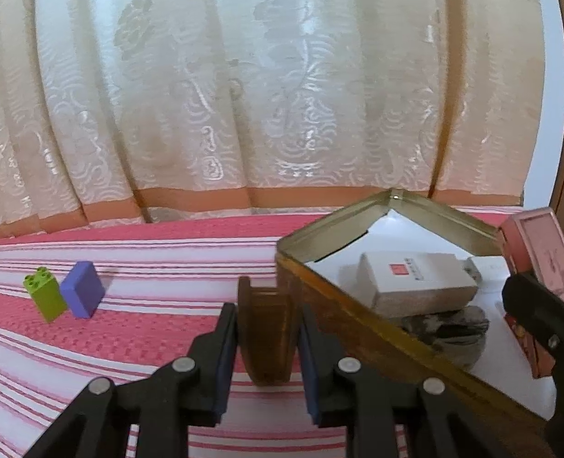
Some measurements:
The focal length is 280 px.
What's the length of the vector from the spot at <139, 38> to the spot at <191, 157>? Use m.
About 0.169 m.
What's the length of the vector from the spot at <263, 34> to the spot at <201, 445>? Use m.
About 0.372 m.
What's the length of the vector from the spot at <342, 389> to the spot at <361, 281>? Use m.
About 0.117 m.
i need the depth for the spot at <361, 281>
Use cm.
About 18.2 cm.
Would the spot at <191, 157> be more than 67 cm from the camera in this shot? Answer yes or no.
No.
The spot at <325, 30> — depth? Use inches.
About 9.9 in.
